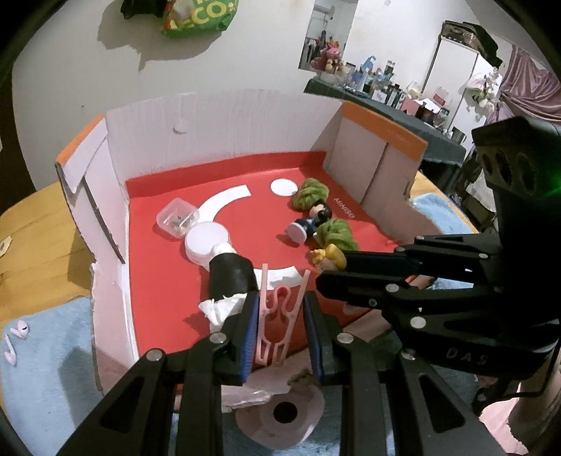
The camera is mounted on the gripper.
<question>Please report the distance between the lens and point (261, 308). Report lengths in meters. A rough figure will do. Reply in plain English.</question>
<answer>The z-distance from the camera to point (261, 308) is 0.11 m.</answer>
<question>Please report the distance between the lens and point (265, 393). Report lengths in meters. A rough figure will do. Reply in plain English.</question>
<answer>The z-distance from the camera to point (265, 393) is 0.08 m.</answer>
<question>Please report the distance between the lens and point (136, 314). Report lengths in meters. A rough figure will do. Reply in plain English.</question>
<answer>The z-distance from the camera to point (136, 314) is 0.13 m.</answer>
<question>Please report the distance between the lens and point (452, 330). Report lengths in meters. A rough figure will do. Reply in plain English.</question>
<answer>The z-distance from the camera to point (452, 330) is 0.06 m.</answer>
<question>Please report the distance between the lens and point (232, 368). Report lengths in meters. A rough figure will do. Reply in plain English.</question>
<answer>The z-distance from the camera to point (232, 368) is 0.07 m.</answer>
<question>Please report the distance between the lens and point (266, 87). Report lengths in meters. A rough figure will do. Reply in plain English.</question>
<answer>The z-distance from the camera to point (266, 87) is 1.00 m.</answer>
